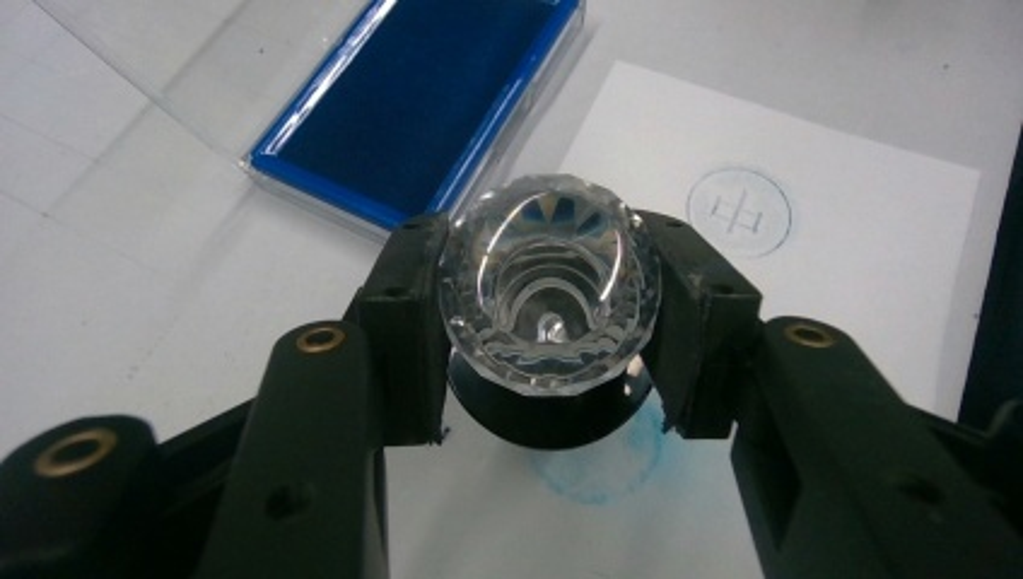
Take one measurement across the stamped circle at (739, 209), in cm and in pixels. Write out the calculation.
Actual size ≈ 3.9 cm
Edges: (706, 175), (777, 247)
Apparent size = √((777 - 706)² + (247 - 175)²) = 101 px
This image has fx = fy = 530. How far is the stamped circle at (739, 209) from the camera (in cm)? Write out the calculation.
Distance from the camera = focal length · actual size / apparent size = 530 · 3.9 / 101 = 20.5 cm
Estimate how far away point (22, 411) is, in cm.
18.8
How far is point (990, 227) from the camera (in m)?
0.193
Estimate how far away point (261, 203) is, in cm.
21.4
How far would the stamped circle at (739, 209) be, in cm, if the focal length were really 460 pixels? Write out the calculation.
Distance from the camera = focal length · actual size / apparent size = 460 · 3.9 / 101 = 17.8 cm
